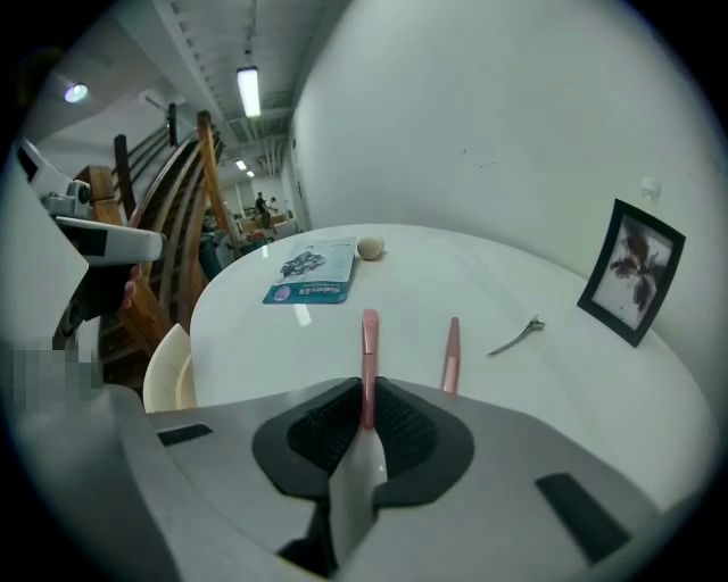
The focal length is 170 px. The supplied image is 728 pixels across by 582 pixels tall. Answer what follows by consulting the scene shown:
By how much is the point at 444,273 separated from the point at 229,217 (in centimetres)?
306.6

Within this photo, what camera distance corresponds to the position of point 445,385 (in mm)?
120

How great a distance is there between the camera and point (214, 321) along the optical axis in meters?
0.182

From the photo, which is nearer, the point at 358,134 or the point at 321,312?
the point at 321,312

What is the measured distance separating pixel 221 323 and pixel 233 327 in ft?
0.096

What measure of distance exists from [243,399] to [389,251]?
1.021ft

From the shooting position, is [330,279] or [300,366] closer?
[300,366]

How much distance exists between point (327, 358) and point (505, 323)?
18.0 centimetres

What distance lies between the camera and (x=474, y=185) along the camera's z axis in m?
0.373

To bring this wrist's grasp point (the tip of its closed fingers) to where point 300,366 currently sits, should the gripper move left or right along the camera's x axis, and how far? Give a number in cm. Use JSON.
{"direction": "left", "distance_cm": 4.9}

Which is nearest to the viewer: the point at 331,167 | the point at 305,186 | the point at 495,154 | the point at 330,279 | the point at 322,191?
the point at 330,279

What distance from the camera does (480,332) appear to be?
0.146 meters

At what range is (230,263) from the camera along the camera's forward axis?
1.773 meters

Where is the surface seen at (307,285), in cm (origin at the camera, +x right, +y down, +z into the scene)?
(-8.1, -1.1, 22.0)

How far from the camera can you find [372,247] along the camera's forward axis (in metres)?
0.278

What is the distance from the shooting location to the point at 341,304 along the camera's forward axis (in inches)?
7.78

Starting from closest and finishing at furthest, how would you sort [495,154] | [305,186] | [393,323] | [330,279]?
1. [393,323]
2. [330,279]
3. [495,154]
4. [305,186]

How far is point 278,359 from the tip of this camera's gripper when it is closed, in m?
0.079

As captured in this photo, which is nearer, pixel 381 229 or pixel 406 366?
pixel 406 366

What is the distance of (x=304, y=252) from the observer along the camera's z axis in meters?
0.278

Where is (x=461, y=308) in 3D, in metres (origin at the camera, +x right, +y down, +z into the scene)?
(0.102, 0.016, 0.177)

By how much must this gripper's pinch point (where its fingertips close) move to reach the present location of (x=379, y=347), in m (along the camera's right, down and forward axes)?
(0.016, -0.006, 0.042)

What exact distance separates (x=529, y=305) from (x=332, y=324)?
238mm

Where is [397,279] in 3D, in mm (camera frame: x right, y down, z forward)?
(40, -21, 239)

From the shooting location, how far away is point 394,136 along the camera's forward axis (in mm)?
539

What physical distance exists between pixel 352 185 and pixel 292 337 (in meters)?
1.107
